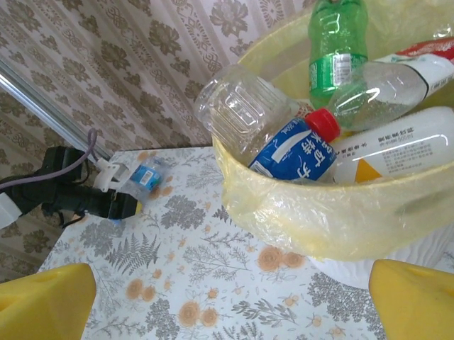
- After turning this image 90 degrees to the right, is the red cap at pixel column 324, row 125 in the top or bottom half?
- bottom
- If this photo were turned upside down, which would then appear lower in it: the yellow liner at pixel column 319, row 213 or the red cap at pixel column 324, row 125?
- the red cap
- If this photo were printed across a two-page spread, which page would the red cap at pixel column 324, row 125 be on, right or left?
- right
